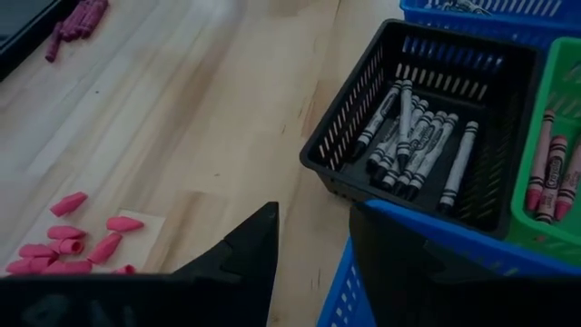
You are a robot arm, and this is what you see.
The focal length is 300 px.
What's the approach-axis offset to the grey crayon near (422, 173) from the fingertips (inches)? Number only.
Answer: 3.9
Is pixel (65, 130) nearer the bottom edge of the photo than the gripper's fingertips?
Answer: no
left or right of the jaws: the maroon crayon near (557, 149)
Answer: right
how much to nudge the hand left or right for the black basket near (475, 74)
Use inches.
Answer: right 5.3
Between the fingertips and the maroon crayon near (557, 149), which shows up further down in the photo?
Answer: the fingertips
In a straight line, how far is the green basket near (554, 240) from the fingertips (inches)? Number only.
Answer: 4.5
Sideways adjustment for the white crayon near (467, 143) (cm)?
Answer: right 11.9
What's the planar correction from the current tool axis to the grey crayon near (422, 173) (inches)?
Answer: right 3.3, down 0.8
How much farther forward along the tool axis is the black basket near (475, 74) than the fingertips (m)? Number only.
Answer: 0.145
